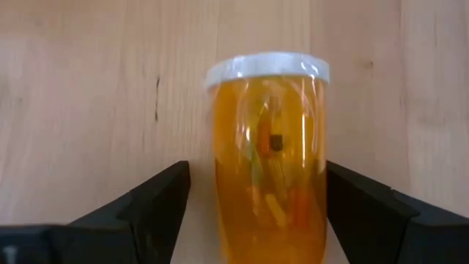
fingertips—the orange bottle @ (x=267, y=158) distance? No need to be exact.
about 3 cm
